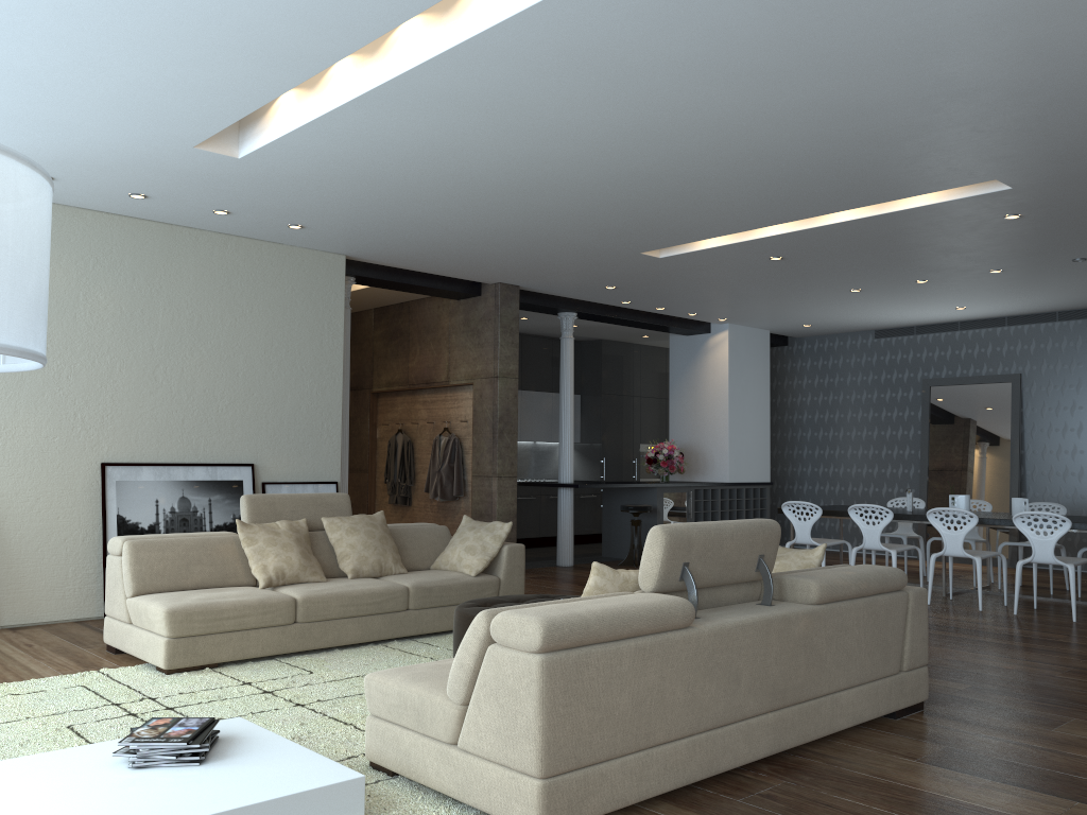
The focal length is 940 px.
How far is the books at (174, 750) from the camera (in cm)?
317.8
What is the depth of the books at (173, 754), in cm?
317.5
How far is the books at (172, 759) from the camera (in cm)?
317.3
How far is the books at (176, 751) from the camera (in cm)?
317.7
